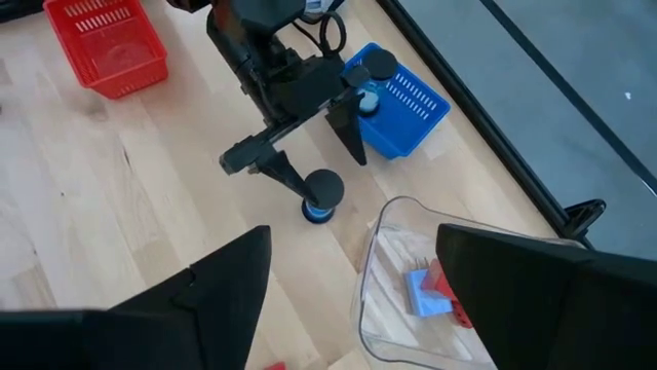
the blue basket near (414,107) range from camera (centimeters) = 51.7
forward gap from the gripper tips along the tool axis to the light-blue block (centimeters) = 23.8
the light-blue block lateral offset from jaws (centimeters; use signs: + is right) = 11.5
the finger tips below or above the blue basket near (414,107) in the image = below
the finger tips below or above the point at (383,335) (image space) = above
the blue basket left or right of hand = right
